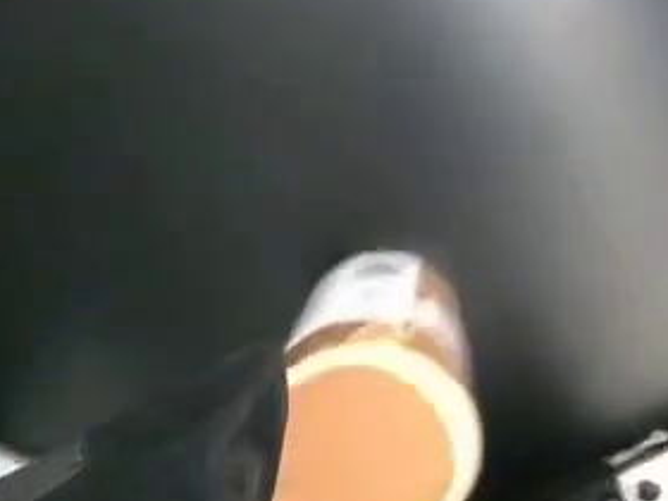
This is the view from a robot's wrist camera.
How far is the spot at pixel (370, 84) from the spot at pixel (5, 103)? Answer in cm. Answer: Approx. 13.2 centimeters.
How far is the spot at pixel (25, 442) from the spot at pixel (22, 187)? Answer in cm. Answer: Approx. 10.7 centimeters.
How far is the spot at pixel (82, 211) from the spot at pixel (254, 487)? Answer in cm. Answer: Approx. 23.5 centimeters.
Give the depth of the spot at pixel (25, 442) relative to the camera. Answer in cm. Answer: Approx. 34.3 centimeters.
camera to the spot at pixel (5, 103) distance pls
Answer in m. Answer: Approx. 0.305 meters.
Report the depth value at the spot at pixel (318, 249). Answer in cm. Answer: Approx. 30.9 centimeters.
